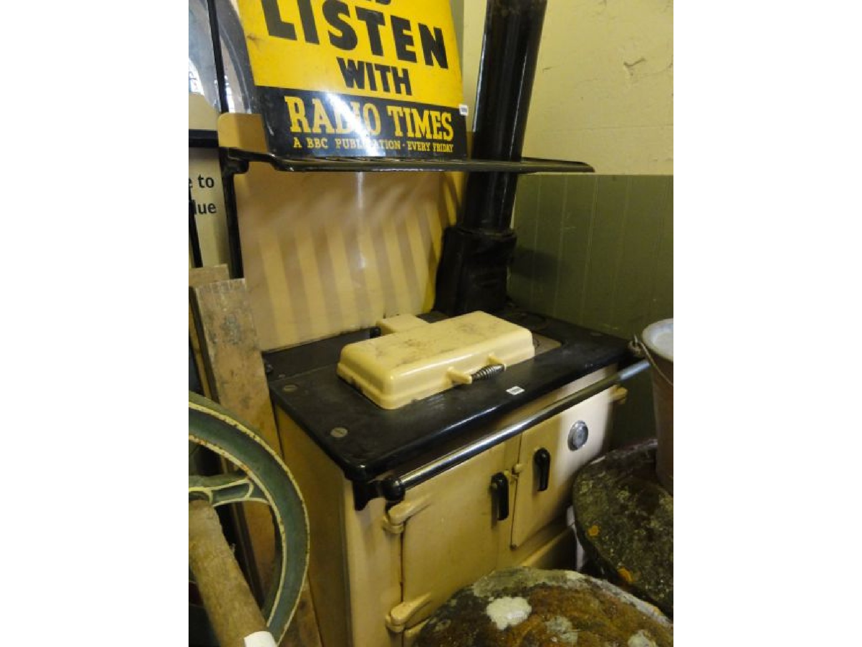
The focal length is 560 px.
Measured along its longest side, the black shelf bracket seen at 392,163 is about eighty-four centimetres.
